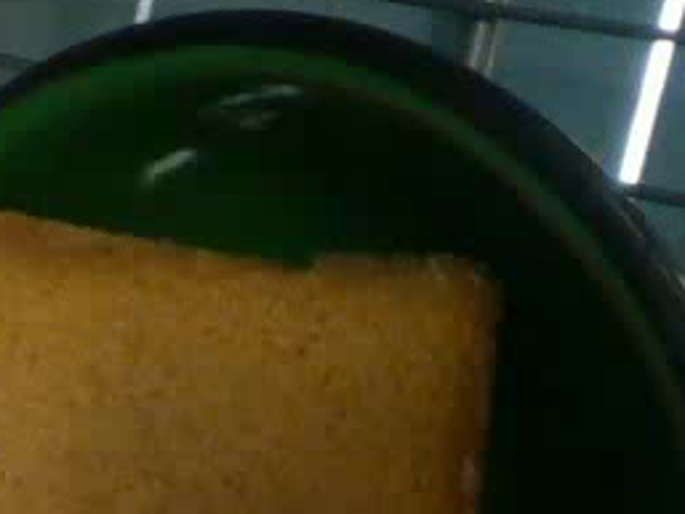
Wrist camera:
Could you estimate how far the surface at [70, 467] is from the camera? (in centimeters) Answer in a sentence.
=> I'd estimate 22.8 cm.
Work out how far the surface at [561, 475] is from the camera's viewpoint. (in centimeters) Tell me briefly.
=> Close to 23.4 cm.
What's the camera's distance to the surface at [529, 502]? (in centimeters) Answer in a sentence.
=> That's 23.7 cm.
More than 10 cm between the camera and the surface at [561, 344]? (Y/N)
=> Y
Next, the distance between the surface at [70, 467] and the surface at [374, 456]. (in centimeters) Tell me briefly.
=> Somewhere around 4.4 cm.
